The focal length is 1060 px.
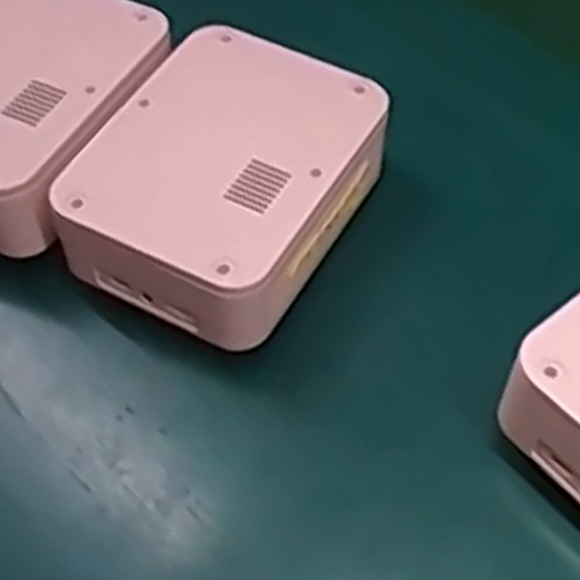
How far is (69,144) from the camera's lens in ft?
1.43

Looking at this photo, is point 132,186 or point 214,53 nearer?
point 132,186

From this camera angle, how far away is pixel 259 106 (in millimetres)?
447

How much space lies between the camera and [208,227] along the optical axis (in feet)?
1.32

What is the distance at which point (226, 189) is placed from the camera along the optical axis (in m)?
0.42

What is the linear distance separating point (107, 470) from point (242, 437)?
55 mm

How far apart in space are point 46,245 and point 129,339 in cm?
5.5

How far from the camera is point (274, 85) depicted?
0.45 m

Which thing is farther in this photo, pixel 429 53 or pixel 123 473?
pixel 429 53

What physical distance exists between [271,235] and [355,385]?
0.08m

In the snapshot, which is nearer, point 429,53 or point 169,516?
point 169,516

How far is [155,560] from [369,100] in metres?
0.21

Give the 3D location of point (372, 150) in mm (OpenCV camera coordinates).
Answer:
(35, -59, 449)

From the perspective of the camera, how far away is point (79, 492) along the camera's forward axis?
16.40 inches

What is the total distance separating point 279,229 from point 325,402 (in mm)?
76

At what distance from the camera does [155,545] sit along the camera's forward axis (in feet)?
1.33

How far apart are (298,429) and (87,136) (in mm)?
150

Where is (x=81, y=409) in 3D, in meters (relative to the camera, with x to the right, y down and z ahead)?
(-0.085, 0.049, 0.431)

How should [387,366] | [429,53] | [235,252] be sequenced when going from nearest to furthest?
[235,252]
[387,366]
[429,53]

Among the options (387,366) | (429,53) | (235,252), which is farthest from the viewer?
(429,53)

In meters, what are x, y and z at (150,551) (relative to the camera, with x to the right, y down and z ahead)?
(-0.054, 0.101, 0.406)

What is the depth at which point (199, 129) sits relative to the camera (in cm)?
43.7

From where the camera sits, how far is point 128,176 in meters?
0.42
